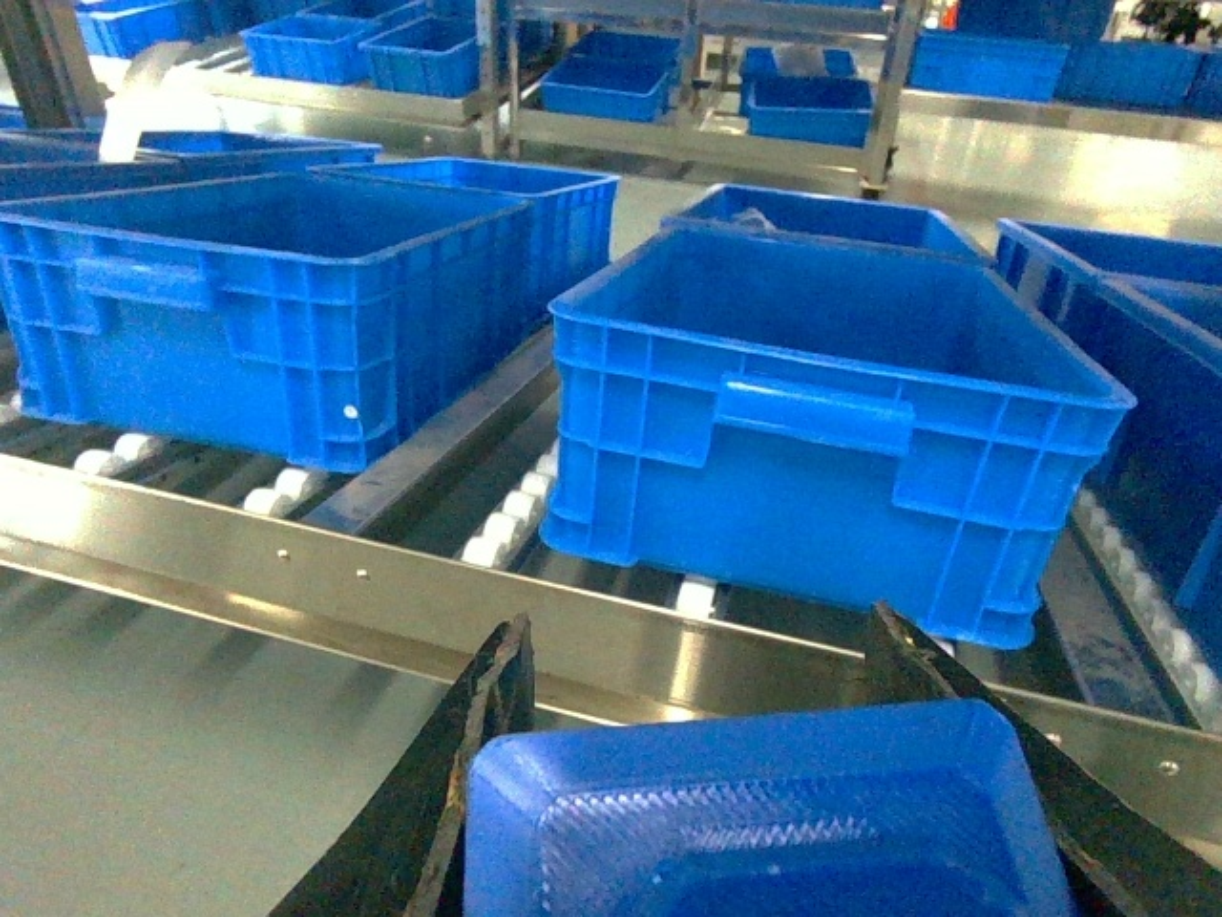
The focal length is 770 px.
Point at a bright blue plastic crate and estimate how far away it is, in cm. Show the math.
Location: (871, 810)
Edges: (470, 809), (1041, 809)
Span in the image = 1041 - 470 = 571 px
Real span ~ 4.7 cm
Depth = focal length * real span / span in the image = 770 * 4.7 / 571 = 6.3 cm
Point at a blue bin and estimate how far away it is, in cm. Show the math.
Location: (825, 421)
Edges: (555, 362), (1081, 477)
Span in the image = sqrt((1081 - 555)**2 + (477 - 362)**2) = 538 px
Real span ~ 29.7 cm
Depth = focal length * real span / span in the image = 770 * 29.7 / 538 = 42.5 cm
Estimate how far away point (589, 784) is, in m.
0.062
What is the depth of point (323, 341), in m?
0.551
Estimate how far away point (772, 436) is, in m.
0.456
